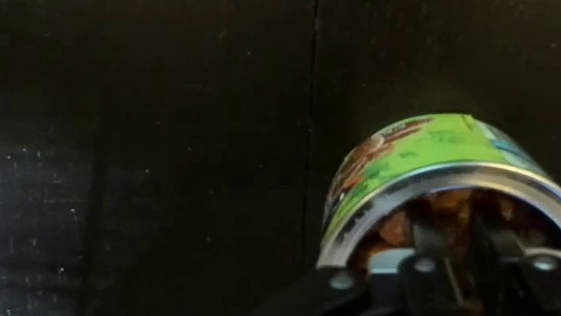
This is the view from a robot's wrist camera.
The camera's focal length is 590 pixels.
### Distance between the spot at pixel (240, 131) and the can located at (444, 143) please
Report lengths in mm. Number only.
79

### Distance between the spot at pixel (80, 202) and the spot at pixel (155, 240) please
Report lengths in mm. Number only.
31

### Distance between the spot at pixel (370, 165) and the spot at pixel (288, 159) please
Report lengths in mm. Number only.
47

